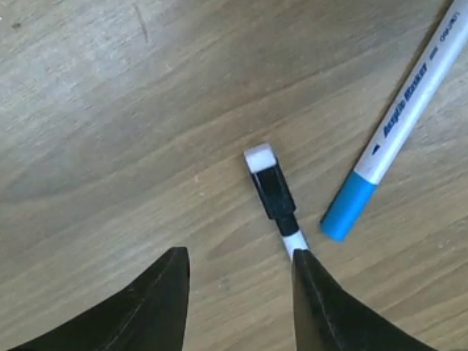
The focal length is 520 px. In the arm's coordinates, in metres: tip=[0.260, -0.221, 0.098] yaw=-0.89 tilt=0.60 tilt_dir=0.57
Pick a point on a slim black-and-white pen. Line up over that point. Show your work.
Slim black-and-white pen: pixel (270, 188)
Where the gripper would land: (233, 188)
Error right in the picture: about 0.015 m
Error up in the picture: about 0.002 m
Picture right, in the arm's axes = (cos(yaw), sin(yaw)) = (cos(-0.89), sin(-0.89)) = (0.629, -0.777)
Picture up, in the arm's axes = (-sin(yaw), cos(yaw)) = (0.777, 0.629)
Move = error right * picture right + error up * picture up = 0.015 * (0.629, -0.777) + 0.002 * (0.777, 0.629) = (0.011, -0.010) m
New position = tip + move = (0.260, -0.221) + (0.011, -0.010) = (0.271, -0.231) m
Distance to move = sqrt(0.011^2 + (-0.010)^2) = 0.015 m
Already lined up (within 0.02 m)? 0.015 < 0.02, so yes
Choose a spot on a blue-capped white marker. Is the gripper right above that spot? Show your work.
Blue-capped white marker: pixel (410, 111)
Where the gripper would land: (233, 188)
Error right in the picture: about 0.073 m
Error up in the picture: about 0.034 m
Picture right, in the arm's axes = (cos(yaw), sin(yaw)) = (cos(-0.89), sin(-0.89)) = (0.629, -0.777)
Picture up, in the arm's axes = (-sin(yaw), cos(yaw)) = (0.777, 0.629)
Move = error right * picture right + error up * picture up = 0.073 * (0.629, -0.777) + 0.034 * (0.777, 0.629) = (0.072, -0.035) m
New position = tip + move = (0.260, -0.221) + (0.072, -0.035) = (0.332, -0.256) m
Distance to move = sqrt(0.072^2 + (-0.035)^2) = 0.080 m
Lined up (within 0.02 m)? 0.080 >= 0.02, so no
